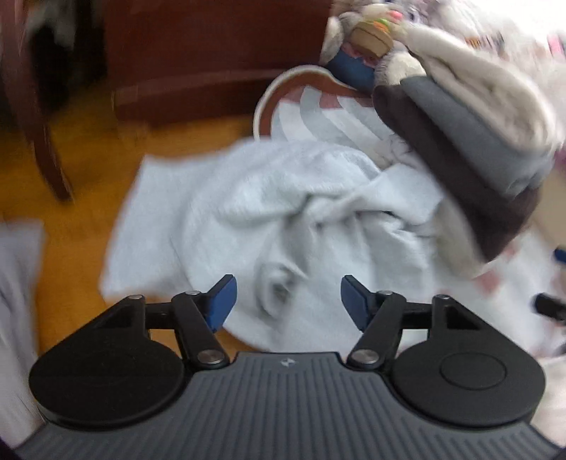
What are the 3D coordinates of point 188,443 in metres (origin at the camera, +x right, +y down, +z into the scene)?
(-0.019, 0.040, 0.034)

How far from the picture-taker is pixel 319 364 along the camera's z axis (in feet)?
0.198

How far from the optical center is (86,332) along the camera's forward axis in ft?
0.199

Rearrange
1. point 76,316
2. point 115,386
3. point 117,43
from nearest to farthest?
point 115,386, point 76,316, point 117,43

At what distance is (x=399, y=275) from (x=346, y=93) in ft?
1.462

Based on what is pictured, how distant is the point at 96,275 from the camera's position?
0.877 ft

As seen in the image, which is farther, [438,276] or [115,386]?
[438,276]

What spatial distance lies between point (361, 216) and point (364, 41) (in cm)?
50.3

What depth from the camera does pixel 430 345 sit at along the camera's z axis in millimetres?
62

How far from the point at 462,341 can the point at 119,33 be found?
0.561m

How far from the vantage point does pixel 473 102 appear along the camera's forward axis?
0.254 m

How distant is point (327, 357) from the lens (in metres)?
0.063

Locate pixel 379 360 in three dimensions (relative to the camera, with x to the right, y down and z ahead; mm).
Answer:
(24, 35, 60)

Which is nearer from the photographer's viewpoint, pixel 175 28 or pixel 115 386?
pixel 115 386

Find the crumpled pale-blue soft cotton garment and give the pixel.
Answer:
[283, 212]

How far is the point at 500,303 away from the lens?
0.265 metres

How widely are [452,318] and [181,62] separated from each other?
0.525 metres

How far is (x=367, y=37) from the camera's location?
1.590 ft
